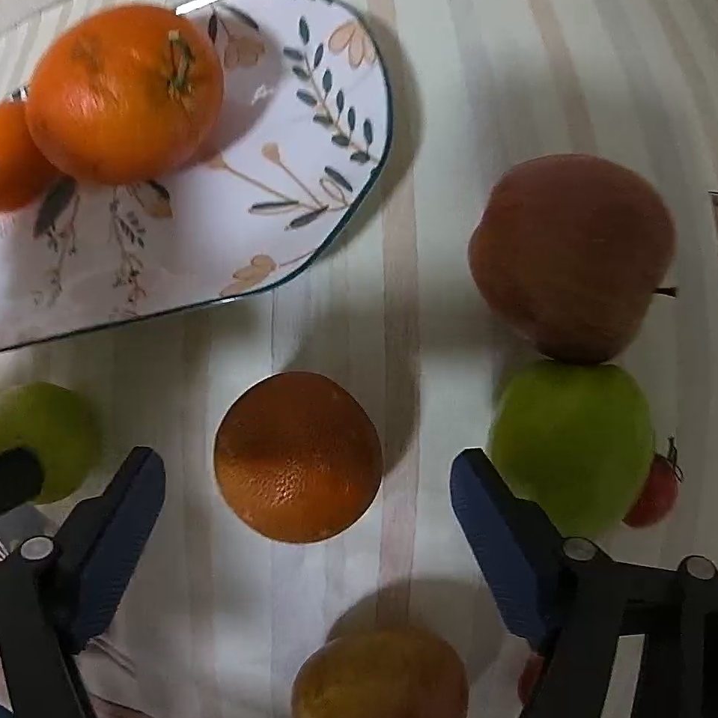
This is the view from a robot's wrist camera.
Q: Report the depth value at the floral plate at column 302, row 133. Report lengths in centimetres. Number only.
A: 17.9
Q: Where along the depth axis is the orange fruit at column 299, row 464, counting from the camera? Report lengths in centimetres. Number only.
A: 12.7
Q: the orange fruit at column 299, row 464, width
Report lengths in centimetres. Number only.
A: 5.2
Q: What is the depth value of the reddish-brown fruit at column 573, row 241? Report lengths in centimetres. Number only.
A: 10.6
